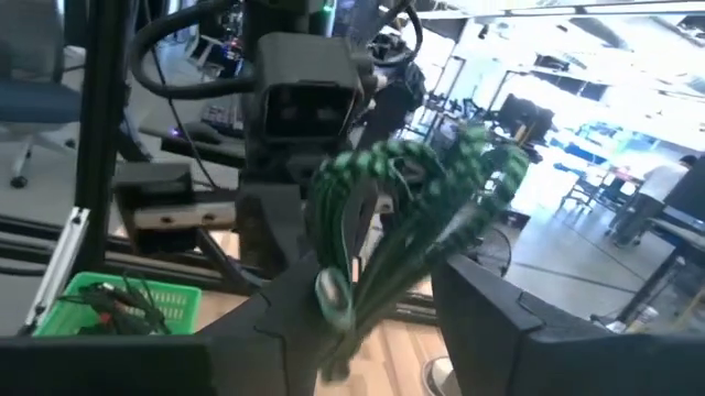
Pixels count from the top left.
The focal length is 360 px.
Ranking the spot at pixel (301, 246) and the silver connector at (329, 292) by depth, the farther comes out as the spot at pixel (301, 246).
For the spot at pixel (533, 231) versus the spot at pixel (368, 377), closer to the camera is the spot at pixel (368, 377).
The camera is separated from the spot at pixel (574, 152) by 451.1cm.
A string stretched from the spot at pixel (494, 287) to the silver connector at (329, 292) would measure 3.7cm.
